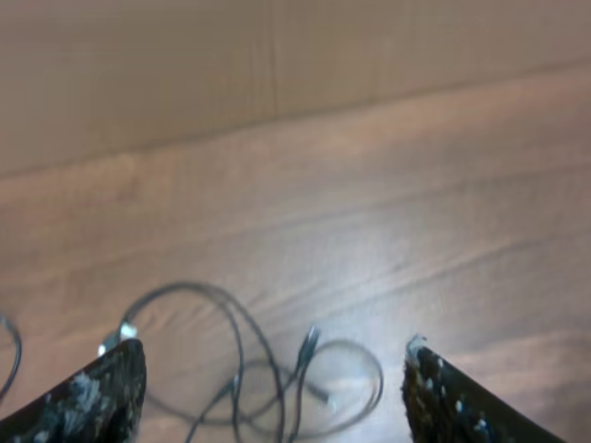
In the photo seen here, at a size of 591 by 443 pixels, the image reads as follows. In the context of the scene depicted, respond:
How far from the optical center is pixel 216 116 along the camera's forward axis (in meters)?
0.57

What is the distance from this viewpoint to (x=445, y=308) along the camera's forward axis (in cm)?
50.6

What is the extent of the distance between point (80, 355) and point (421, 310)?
17.01 inches

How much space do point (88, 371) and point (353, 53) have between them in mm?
521

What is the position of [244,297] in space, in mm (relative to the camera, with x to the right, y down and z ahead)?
(-66, 98, 514)

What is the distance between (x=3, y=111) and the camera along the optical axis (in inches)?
18.89

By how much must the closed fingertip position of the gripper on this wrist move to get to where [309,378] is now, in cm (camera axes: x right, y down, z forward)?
(2.1, 15.4, 38.3)

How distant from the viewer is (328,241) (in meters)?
0.54

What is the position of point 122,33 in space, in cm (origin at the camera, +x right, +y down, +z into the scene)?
(-18.5, -20.1, 41.9)

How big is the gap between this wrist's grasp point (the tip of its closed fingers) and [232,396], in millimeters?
422

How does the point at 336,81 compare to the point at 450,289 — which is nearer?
the point at 450,289

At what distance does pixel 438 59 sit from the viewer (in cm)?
56.4

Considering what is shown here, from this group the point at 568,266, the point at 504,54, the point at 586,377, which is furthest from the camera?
the point at 504,54

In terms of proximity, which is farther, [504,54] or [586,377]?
[504,54]

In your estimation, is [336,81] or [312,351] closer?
[312,351]

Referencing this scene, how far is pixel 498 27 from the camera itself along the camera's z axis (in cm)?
53.0

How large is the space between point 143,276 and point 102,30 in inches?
11.71

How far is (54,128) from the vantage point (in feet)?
1.72

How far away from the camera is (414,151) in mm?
586

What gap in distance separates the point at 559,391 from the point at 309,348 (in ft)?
0.96

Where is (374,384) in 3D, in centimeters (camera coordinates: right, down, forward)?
(9.3, 19.3, 47.5)

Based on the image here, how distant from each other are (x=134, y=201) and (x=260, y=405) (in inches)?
12.80

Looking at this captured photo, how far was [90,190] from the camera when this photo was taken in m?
0.57

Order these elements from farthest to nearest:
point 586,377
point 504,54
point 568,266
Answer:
point 504,54
point 568,266
point 586,377

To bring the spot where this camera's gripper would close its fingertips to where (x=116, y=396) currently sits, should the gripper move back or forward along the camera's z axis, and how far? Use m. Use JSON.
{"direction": "back", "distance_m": 0.018}

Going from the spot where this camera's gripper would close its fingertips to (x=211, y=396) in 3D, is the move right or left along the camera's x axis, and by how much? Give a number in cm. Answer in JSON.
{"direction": "left", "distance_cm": 9.6}

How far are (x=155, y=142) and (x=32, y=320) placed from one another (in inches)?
11.66
